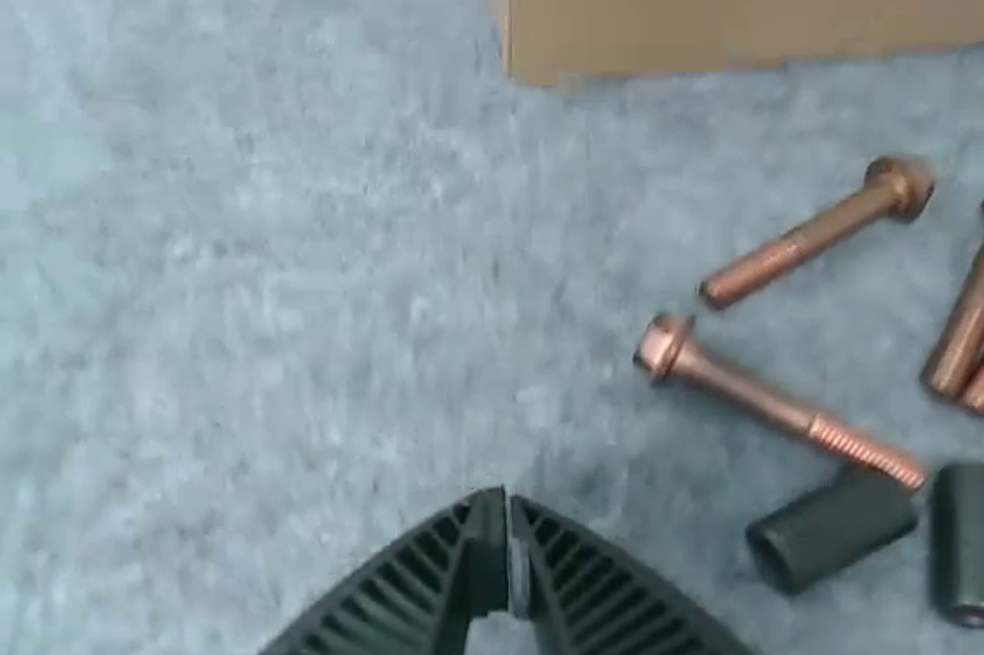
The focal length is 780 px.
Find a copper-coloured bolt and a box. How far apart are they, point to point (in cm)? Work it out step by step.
Copper-coloured bolt: at (899, 185), depth ~ 22.1 cm
Box: at (579, 20), depth ~ 22.8 cm
Offset in the image plane ~ 10.2 cm
Depth offset = 22.8 - 22.1 = 0.7 cm
Distance = sqrt(offset in the image plane**2 + depth offset**2) = sqrt(10.2**2 + 0.7**2) = 10.2 cm
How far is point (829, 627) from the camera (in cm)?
17.6
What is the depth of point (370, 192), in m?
0.226
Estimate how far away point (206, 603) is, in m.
0.171
